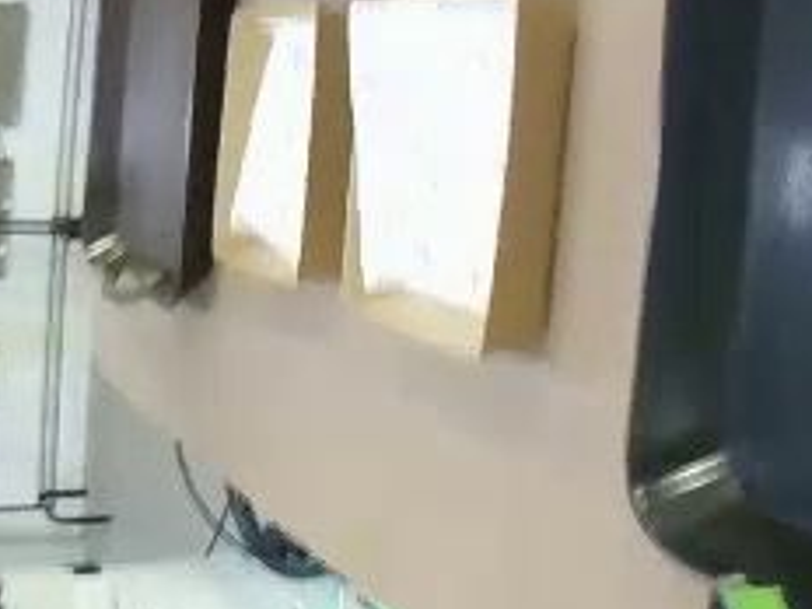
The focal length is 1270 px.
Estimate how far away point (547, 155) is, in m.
0.484
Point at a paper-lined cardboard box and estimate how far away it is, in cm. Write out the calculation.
Pixel: (281, 183)
Endpoints: (275, 281), (298, 6)
Size in the image = √((298 − 275)² + (281 − 6)²) = 276 px
True size ≈ 15.1 cm
Depth = focal length × true size ÷ size in the image = 1270 × 15.1 ÷ 276 = 69.5 cm
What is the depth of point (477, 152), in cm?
52.2
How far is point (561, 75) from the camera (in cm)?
48.1
